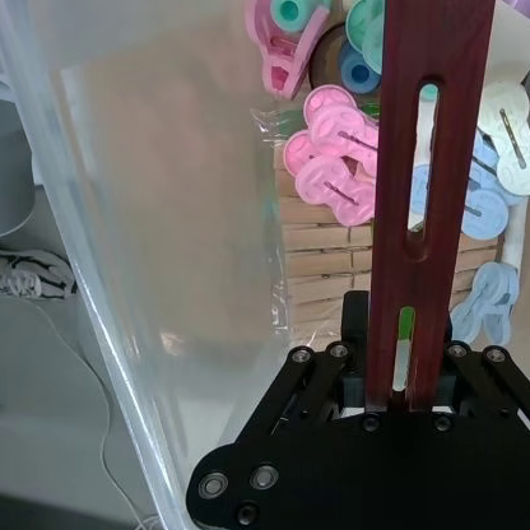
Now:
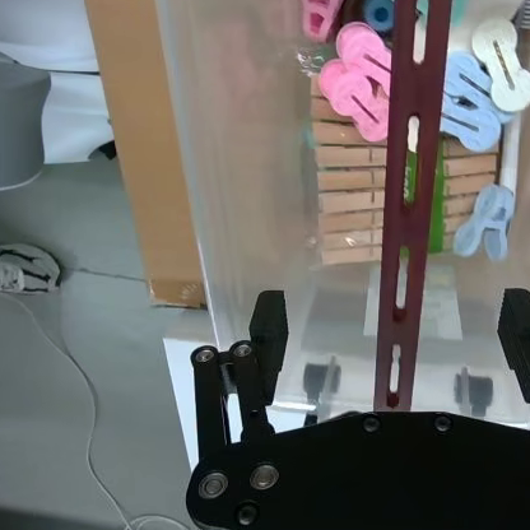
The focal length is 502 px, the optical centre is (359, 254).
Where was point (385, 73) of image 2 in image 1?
[366, 150]
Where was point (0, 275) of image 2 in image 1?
[17, 283]
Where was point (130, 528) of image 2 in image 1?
[143, 526]
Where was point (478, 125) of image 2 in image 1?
[481, 209]
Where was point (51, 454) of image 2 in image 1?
[67, 452]
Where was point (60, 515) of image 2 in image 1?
[76, 510]
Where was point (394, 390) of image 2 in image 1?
hidden
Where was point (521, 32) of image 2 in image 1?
out of view
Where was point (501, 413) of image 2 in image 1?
out of view
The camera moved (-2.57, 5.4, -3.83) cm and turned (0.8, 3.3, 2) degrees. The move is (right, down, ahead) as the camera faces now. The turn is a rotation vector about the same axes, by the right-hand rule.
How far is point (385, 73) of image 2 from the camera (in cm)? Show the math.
Match in image 1: (366, 150)
Lens distortion: small
Without the rotation = (366, 150) rotated by (-0.8, -3.3, -2) degrees = (334, 158)
Disparity in y = 158 − 73 = 85 px
Pixels from centre = 158 − 254 = -96 px
Depth = (focal length × move down − pixels from centre × move ahead) / disparity = (502 × 5.4 − (-96) × (-3.83)) / 85 = (2710.8 − 367.68) / 85 = 2343.12 / 85 = 27.6 cm
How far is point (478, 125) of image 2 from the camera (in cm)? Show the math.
Match in image 1: (481, 209)
Lens distortion: small
Without the rotation = (481, 209) rotated by (-0.8, -3.3, -2) degrees = (449, 213)
Disparity in y = 213 − 125 = 88 px
Pixels from centre = 213 − 254 = -41 px
Depth = (focal length × move down − pixels from centre × move ahead) / disparity = (502 × 5.4 − (-41) × (-3.83)) / 88 = (2710.8 − 157.03) / 88 = 2553.77 / 88 = 29.0 cm
